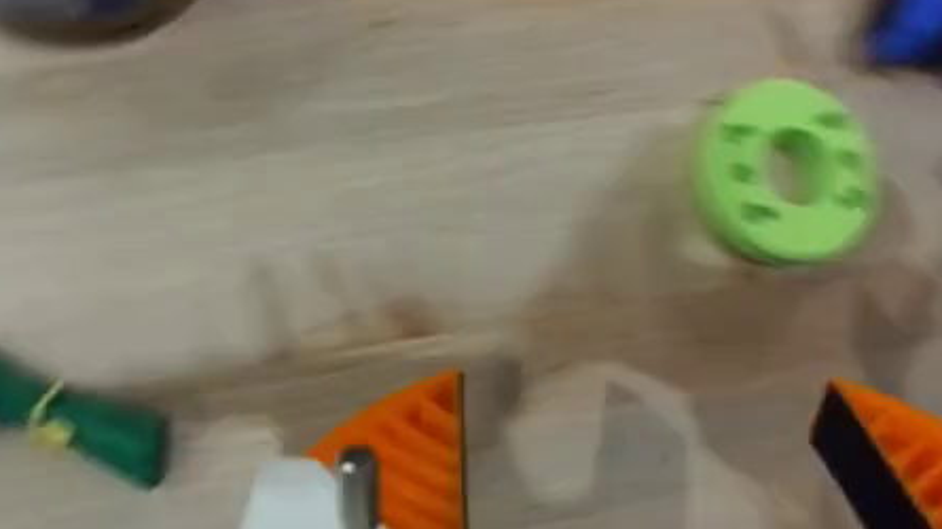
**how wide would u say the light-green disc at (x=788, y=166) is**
The light-green disc at (x=788, y=166): about 91 millimeters.

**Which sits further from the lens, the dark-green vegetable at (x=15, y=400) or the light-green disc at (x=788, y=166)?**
That's the light-green disc.

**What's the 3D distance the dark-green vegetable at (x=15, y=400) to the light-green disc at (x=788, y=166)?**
Roughly 366 millimeters.

